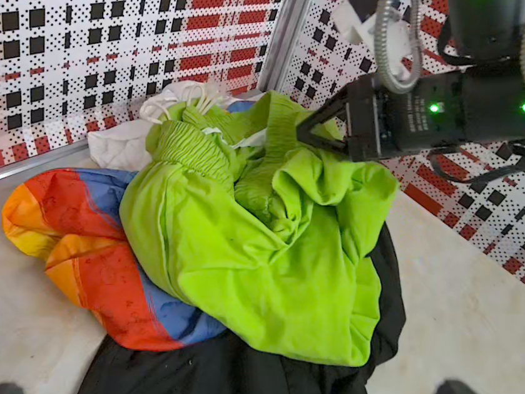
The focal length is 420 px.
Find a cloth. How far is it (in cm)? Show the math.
Location: (63, 210)
Edge pixels: (50, 171), (155, 350)
Apparent size = sqrt((155 - 50)**2 + (350 - 171)**2) = 208 px
Physical size ~ 20.3 cm
Distance = focal length * physical size / apparent size = 420 * 20.3 / 208 = 41.0 cm
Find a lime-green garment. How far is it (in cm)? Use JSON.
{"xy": [250, 226], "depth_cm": 37.1}
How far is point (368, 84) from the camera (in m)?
0.34
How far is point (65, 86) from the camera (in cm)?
57.7
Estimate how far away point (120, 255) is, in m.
0.40
